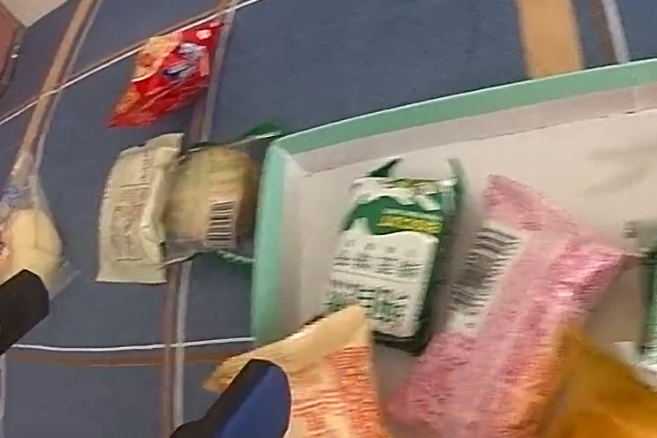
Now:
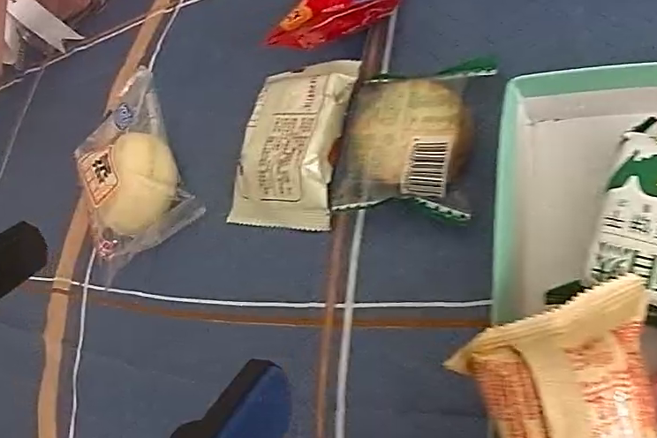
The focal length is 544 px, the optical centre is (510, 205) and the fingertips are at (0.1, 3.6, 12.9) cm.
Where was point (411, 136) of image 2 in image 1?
[209, 198]
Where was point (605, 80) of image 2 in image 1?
[353, 131]
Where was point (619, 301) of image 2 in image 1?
[336, 330]
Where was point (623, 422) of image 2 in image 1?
[333, 434]
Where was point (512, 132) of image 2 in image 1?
[278, 187]
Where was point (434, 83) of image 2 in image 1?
[227, 149]
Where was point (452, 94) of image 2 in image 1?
[242, 157]
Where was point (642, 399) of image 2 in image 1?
[358, 414]
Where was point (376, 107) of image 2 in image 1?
[187, 174]
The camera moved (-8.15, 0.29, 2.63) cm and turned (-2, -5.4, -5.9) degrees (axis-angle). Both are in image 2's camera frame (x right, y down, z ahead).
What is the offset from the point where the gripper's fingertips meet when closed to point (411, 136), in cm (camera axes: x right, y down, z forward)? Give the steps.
In image 1: (209, 198)
Lens distortion: too large to triangulate
Depth ≈ 22.4 cm
Right of the camera = (x − centre x) × depth / focal length = (411 − 510) × 22.4 / 544 = -4.1 cm
Down from the camera = (y − centre y) × depth / focal length = (136 − 205) × 22.4 / 544 = -2.8 cm
From the fingertips = (right, down, depth) − fingertips = (-4.1, -2.8, 22.4) − (0.1, 3.6, 12.9) = (-4.2, -6.4, 9.5) cm
Between the fingers? no
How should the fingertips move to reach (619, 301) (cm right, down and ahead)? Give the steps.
In image 1: (336, 330)
Lens distortion: small
Without the rotation = (336, 330) rotated by (2, 5.4, 5.9) degrees = (381, 292)
Disparity in x = 381 − 619 = -238 px
Pixels from centre = 381 − 510 = -129 px
Depth = (focal length × move right − pixels from centre × move ahead) / disparity = (544 × (-8.15) − (-129) × 2.63) / (-238) = (-4433.6 − (-339.27)) / (-238) = -4094.33 / (-238) = 17.2 cm
Right of the camera = (x − centre x) × depth / focal length = (619 − 510) × 17.2 / 544 = 3.4 cm
Down from the camera = (y − centre y) × depth / focal length = (301 − 205) × 17.2 / 544 = 3.0 cm
From the fingertips = (right, down, depth) − fingertips = (3.4, 3.0, 17.2) − (0.1, 3.6, 12.9) = (3.3, -0.6, 4.3) cm
Between the fingers? no
